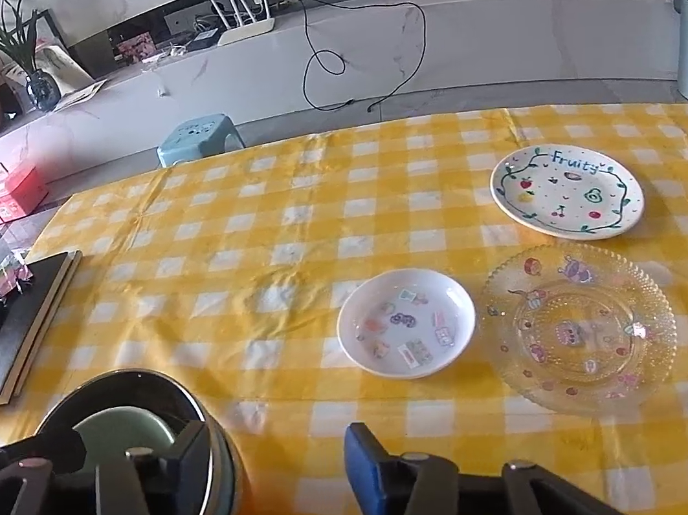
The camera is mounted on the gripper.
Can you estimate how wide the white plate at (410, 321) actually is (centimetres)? 9
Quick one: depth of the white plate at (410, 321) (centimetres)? 33
